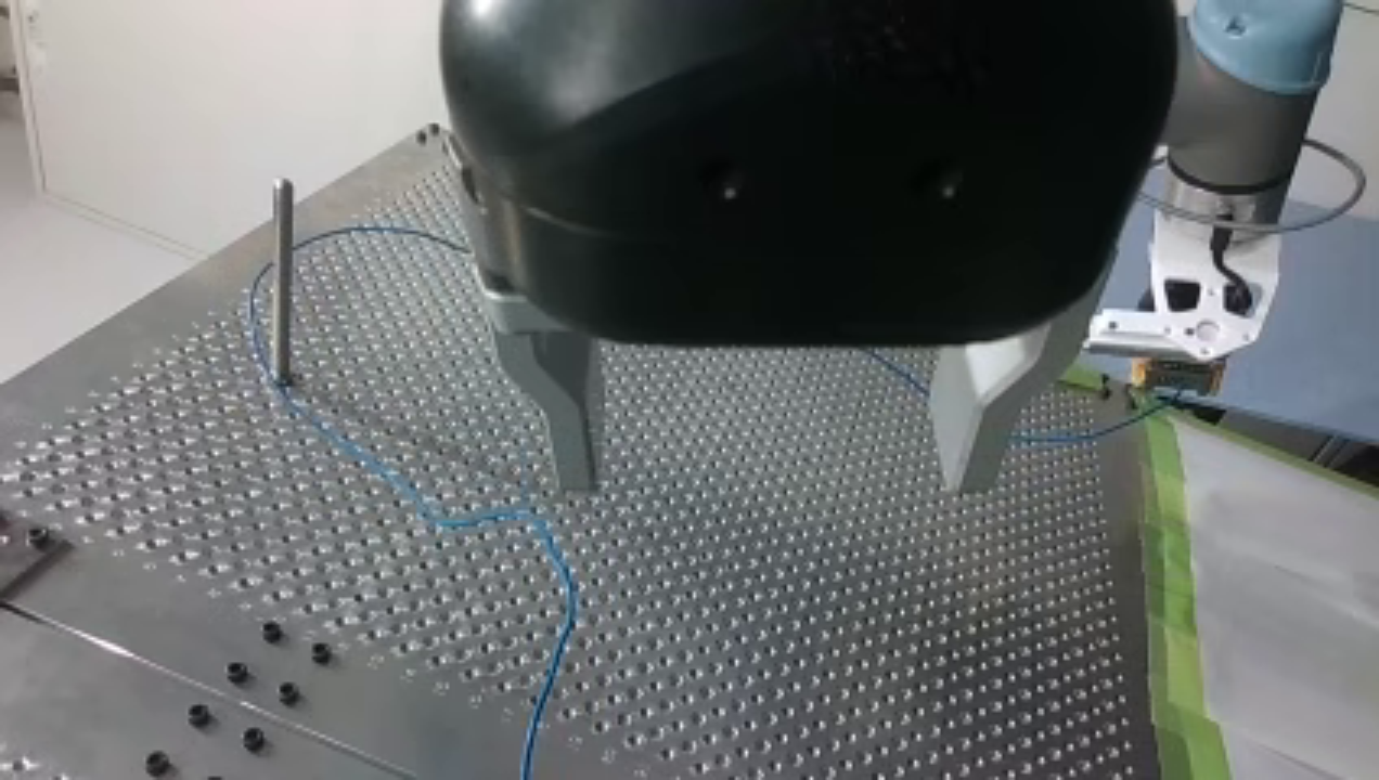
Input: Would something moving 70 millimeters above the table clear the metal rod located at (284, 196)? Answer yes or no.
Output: no
